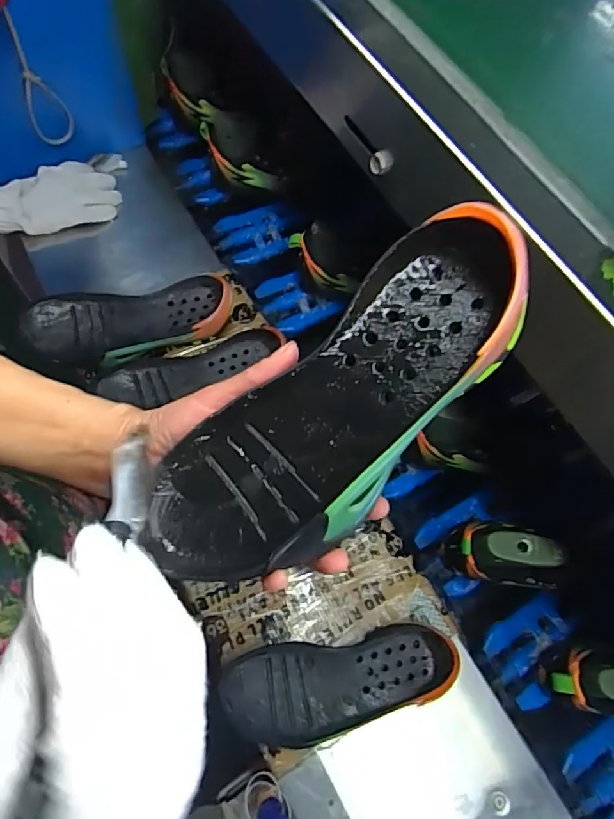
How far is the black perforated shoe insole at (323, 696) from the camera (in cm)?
51.8
